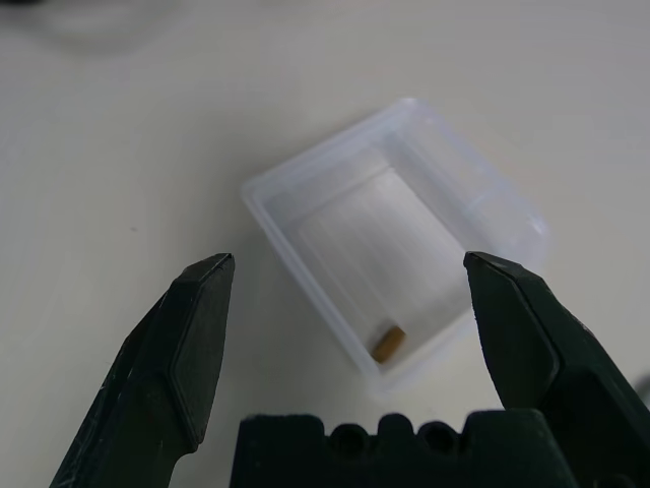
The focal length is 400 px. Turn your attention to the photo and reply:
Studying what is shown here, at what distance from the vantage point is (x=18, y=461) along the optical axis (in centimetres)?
16.4

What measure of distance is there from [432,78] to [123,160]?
0.208m

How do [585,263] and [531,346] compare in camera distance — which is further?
[585,263]

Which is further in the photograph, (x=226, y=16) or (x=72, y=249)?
(x=226, y=16)

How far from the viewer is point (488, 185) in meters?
0.235

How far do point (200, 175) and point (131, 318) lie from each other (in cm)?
8.8

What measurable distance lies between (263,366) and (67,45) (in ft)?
0.878

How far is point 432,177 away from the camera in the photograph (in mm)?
224

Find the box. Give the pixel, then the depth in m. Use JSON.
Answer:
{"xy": [406, 219], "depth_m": 0.224}

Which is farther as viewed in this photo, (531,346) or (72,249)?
(72,249)

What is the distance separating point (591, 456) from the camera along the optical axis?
7.2 centimetres

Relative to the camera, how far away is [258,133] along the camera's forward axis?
249 mm

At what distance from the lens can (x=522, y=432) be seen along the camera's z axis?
0.198ft

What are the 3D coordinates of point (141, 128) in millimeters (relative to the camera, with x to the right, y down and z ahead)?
(-110, -71, 248)

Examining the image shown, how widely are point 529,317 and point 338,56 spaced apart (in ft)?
0.814

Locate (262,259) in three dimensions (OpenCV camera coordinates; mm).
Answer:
(-29, 9, 210)

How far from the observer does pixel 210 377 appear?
0.099 metres

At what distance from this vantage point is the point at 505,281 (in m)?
0.101
